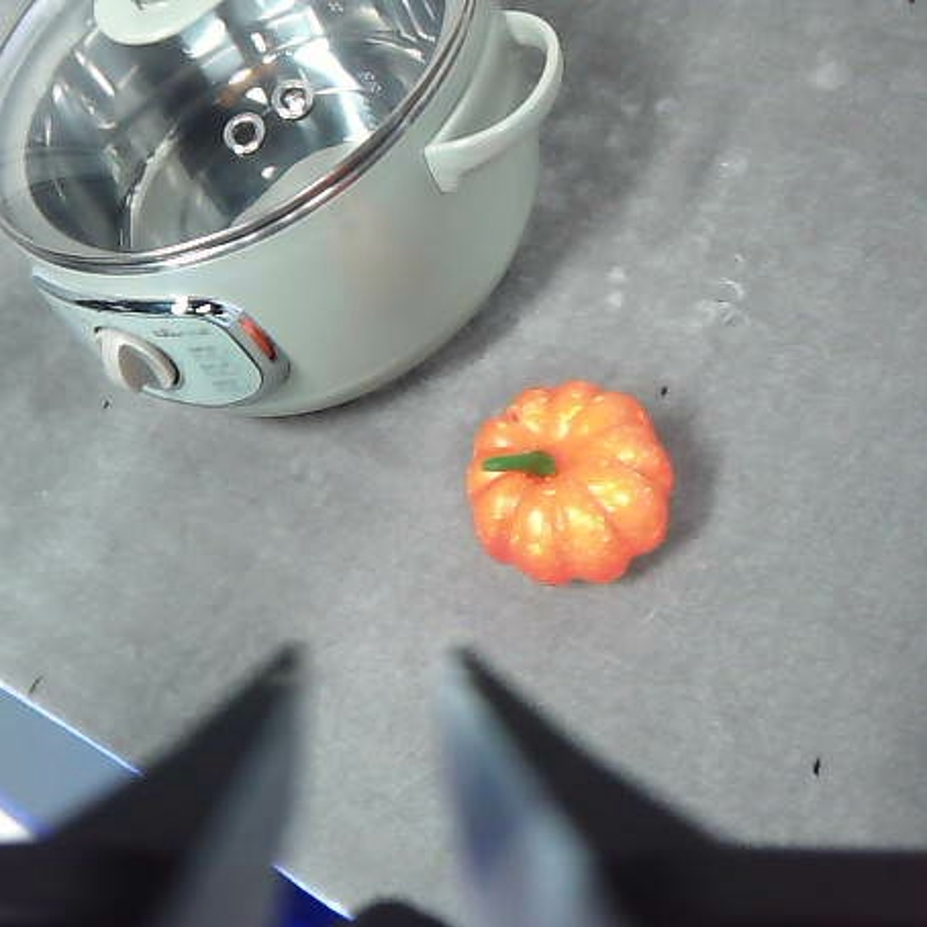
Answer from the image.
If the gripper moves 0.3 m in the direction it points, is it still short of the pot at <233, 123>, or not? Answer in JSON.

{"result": true}

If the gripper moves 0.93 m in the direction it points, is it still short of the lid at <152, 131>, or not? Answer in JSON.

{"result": false}

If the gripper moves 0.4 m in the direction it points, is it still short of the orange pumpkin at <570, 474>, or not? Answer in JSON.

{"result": false}

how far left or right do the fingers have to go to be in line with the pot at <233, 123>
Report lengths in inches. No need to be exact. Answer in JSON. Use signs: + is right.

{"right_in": -3}

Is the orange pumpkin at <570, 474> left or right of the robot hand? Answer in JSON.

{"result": "right"}

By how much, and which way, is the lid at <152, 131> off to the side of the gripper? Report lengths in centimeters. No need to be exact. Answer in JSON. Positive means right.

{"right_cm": -12}

